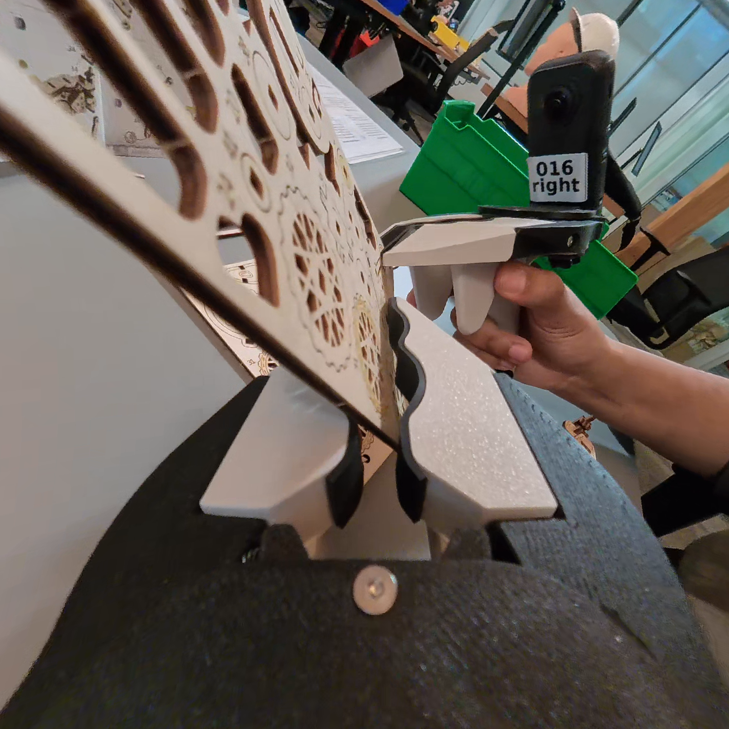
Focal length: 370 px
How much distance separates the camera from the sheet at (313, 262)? around 0.072 meters
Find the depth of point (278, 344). around 0.053 meters
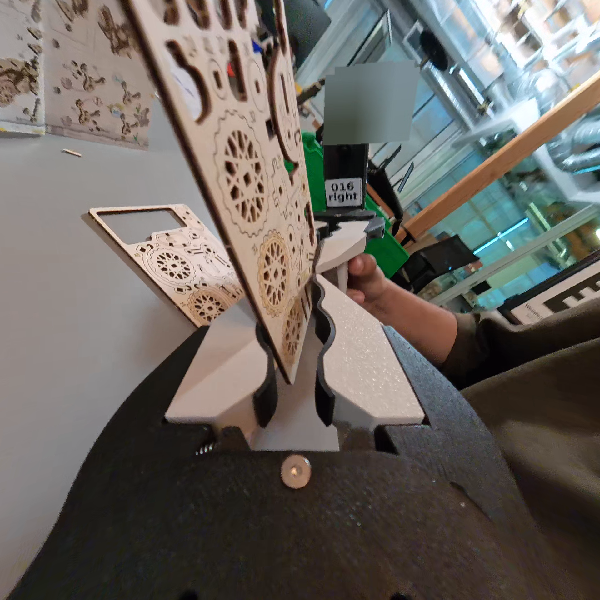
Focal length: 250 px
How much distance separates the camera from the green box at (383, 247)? around 0.456 meters
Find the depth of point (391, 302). around 0.346 meters
